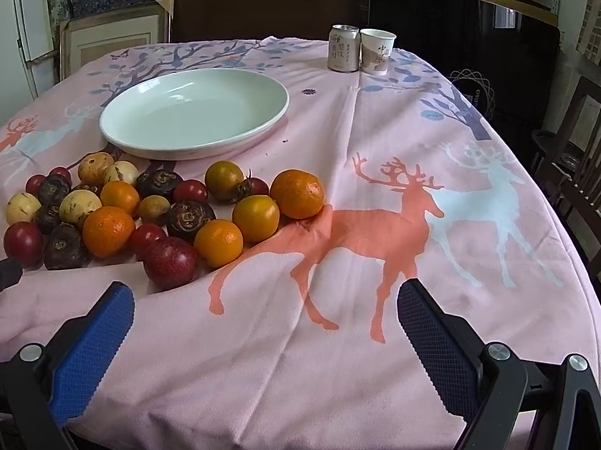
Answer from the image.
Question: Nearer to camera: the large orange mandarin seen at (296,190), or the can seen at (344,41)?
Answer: Pretty sure it's the large orange mandarin.

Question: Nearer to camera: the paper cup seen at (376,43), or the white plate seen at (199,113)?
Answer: Pretty sure it's the white plate.

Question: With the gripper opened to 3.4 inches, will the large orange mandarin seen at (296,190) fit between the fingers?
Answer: Yep.

